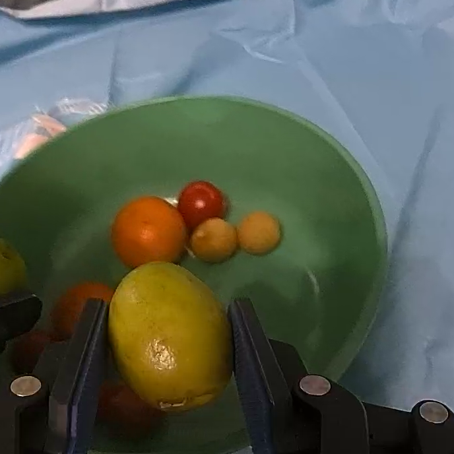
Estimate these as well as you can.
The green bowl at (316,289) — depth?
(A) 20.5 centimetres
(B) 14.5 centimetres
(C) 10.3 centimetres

A

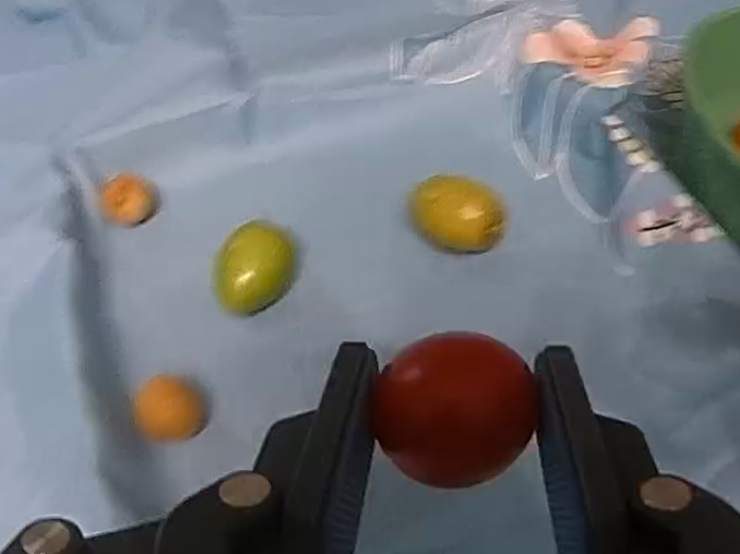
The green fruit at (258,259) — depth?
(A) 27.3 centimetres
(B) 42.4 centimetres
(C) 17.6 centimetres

A

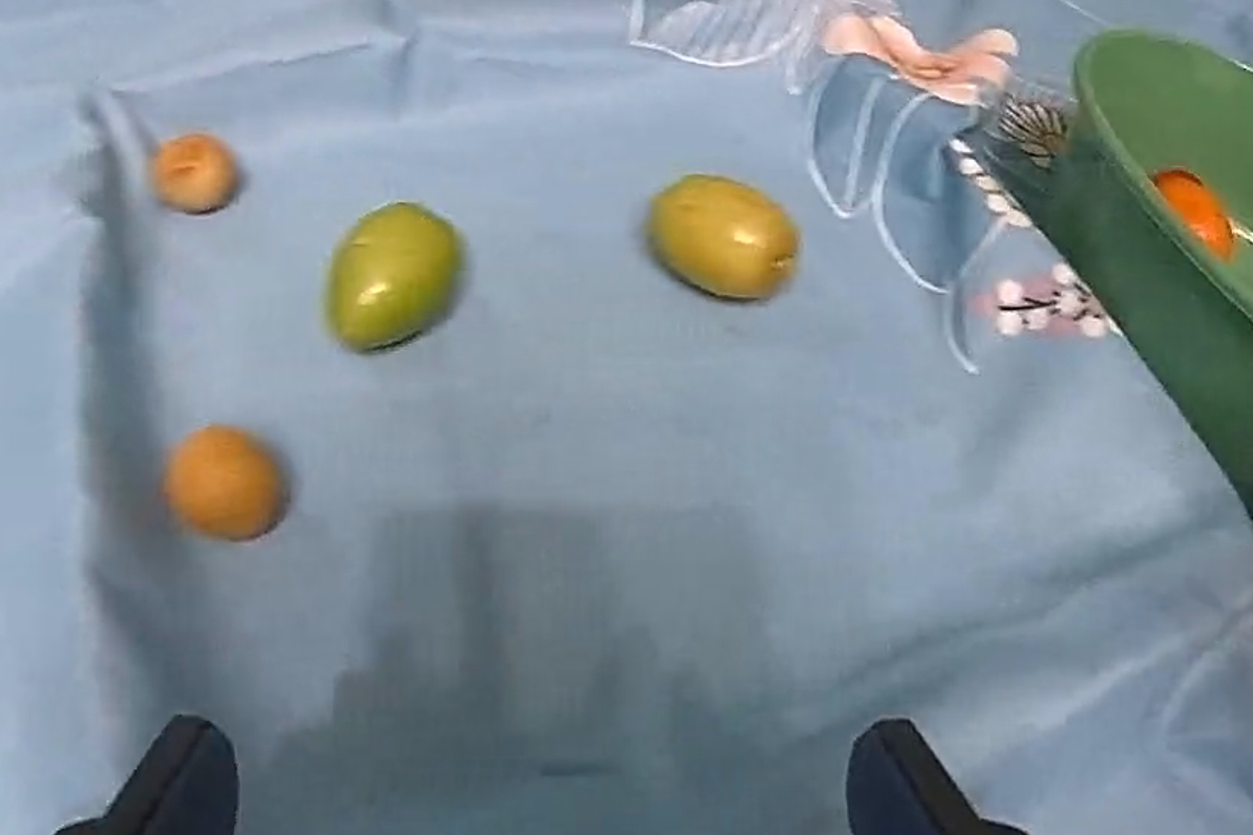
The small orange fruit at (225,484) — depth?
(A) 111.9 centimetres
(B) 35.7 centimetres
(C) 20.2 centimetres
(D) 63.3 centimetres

C

